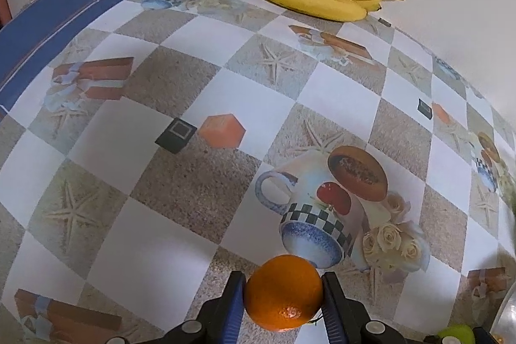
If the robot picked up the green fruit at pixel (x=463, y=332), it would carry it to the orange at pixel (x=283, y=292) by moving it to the left in the frame.
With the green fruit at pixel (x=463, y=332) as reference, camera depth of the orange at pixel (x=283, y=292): closer.
